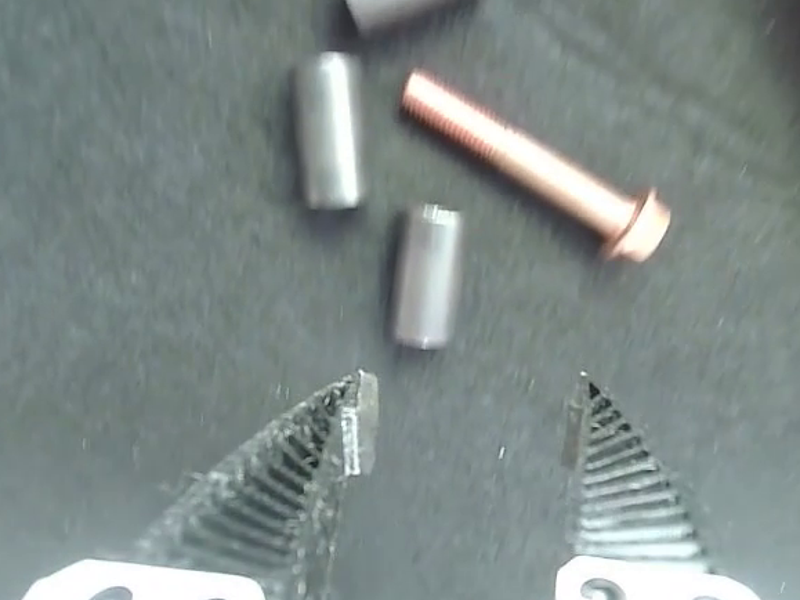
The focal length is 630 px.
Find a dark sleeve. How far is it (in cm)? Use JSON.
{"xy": [427, 274], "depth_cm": 17.8}
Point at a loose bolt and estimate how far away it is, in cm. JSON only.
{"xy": [538, 163], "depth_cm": 16.5}
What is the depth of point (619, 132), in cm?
17.3
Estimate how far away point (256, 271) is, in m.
0.18
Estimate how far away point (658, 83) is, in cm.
17.0
